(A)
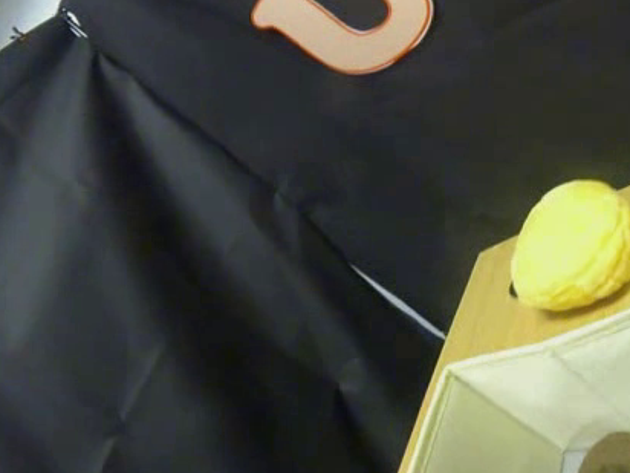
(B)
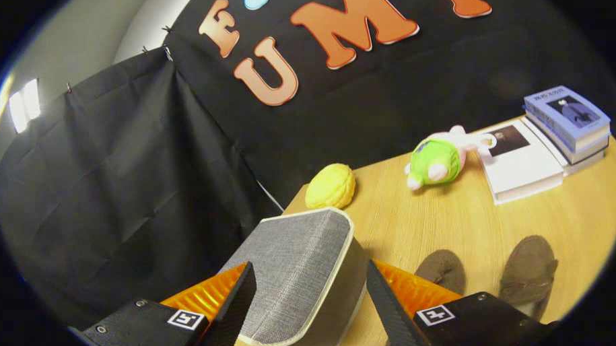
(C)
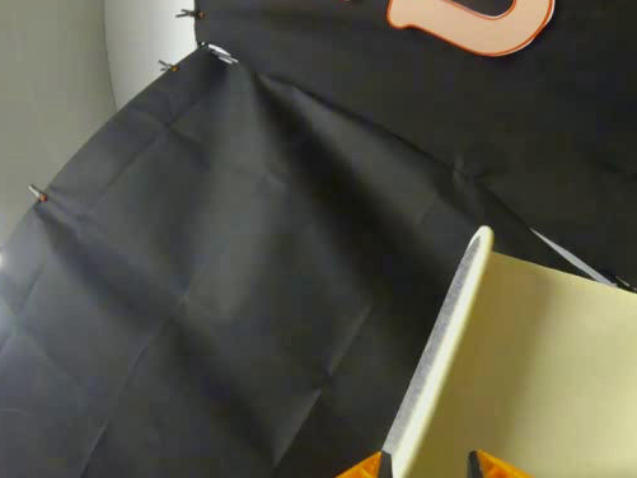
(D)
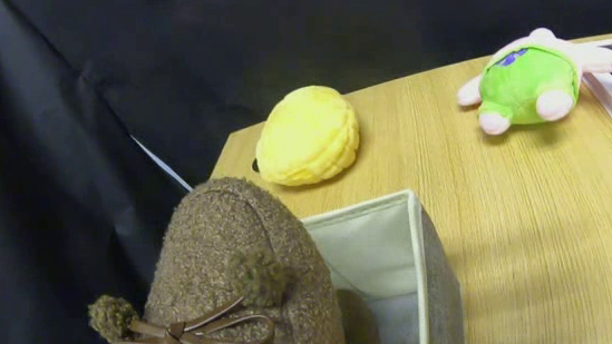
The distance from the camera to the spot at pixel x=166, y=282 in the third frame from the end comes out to 30 inches.
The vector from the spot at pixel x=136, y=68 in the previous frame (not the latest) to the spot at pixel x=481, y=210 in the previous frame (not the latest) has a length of 99 inches.
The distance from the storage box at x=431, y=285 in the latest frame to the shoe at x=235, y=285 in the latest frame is 5 inches.
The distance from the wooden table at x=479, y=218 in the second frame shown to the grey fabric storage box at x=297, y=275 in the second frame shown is 13 inches.
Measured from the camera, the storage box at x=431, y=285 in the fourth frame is 8 inches away.
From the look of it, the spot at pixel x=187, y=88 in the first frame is 43 inches from the camera.
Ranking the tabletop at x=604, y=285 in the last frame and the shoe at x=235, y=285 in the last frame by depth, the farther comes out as the tabletop.
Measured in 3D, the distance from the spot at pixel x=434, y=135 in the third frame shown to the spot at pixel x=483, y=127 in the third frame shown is 6 inches.
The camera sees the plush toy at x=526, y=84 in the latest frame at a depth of 14 inches.
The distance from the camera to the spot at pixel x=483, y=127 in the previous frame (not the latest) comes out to 33 inches.
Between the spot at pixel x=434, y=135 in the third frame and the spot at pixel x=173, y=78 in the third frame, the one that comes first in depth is the spot at pixel x=434, y=135 in the third frame.
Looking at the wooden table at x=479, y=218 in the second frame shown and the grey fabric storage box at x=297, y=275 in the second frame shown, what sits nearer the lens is the grey fabric storage box.
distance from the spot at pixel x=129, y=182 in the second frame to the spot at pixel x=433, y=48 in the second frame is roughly 55 inches
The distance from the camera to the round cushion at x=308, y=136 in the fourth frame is 19 inches.
